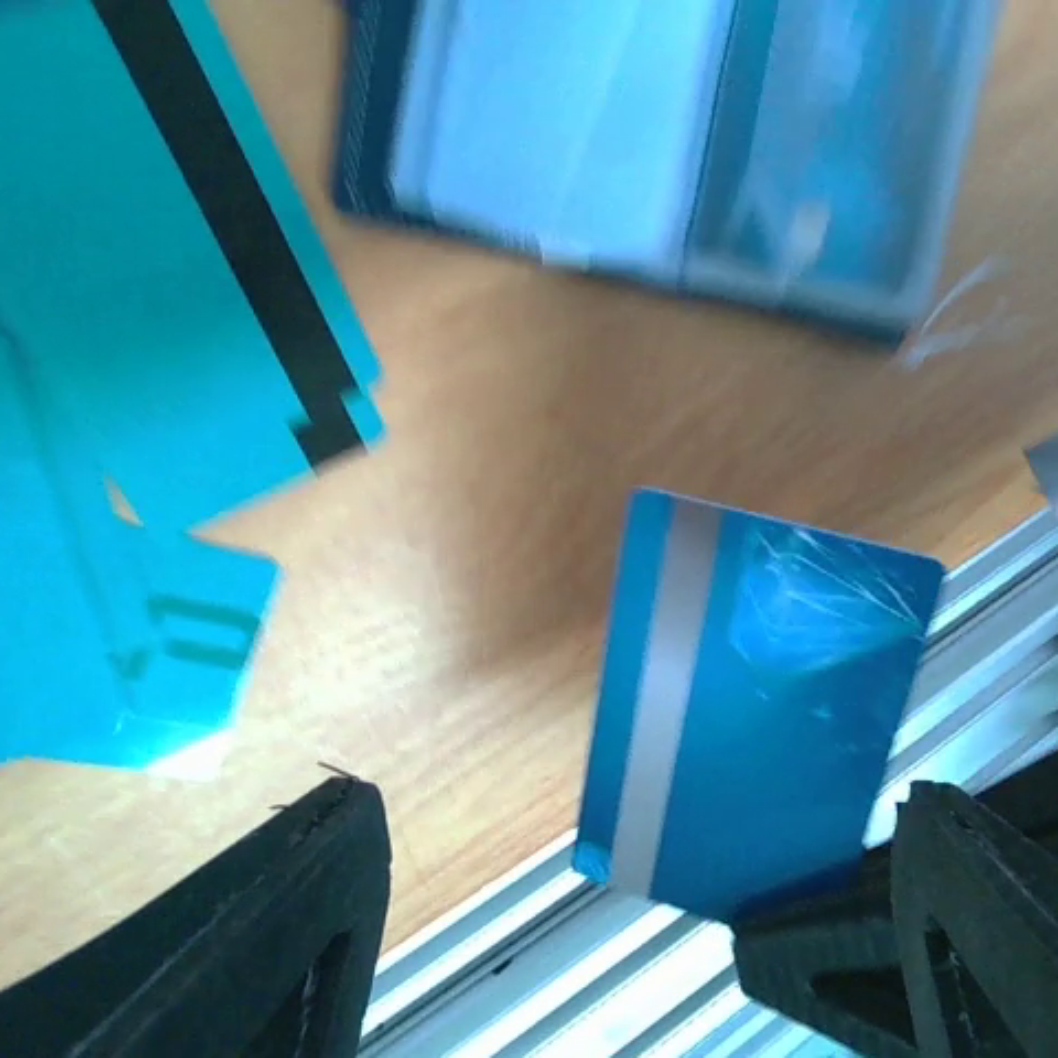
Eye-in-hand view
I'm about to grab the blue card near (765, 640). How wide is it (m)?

Approx. 0.050 m.

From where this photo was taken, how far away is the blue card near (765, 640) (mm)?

Approx. 144 mm.

